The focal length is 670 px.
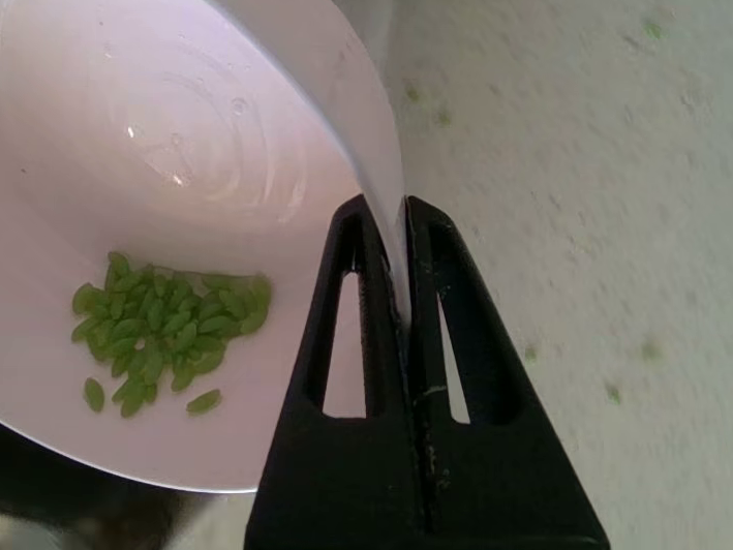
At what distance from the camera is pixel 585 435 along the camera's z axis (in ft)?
1.18

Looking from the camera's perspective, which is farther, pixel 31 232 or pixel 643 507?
pixel 643 507

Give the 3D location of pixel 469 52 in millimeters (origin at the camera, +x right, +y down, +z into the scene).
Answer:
(52, -112, 334)

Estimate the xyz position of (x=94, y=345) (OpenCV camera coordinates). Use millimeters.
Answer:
(-81, 21, 194)

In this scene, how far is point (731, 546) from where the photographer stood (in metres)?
0.35

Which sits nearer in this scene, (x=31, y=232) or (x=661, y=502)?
(x=31, y=232)

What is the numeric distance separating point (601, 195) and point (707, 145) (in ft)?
0.17

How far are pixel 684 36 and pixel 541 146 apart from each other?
79 millimetres

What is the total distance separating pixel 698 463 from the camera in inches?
13.53

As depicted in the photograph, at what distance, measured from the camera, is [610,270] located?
336 millimetres

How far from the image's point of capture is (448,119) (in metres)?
0.34

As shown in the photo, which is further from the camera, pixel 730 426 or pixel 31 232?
pixel 730 426

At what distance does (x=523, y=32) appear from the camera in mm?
325

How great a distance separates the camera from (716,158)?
31.1cm

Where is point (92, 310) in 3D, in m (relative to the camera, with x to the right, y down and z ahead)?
(-0.083, 0.011, 0.196)

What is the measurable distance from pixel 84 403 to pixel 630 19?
0.932 feet

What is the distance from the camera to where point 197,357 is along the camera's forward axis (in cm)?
19.3

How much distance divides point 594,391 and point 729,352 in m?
0.07

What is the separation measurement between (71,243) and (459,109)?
0.696 feet

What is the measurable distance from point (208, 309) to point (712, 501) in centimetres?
28.6

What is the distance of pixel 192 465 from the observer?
18.1 centimetres
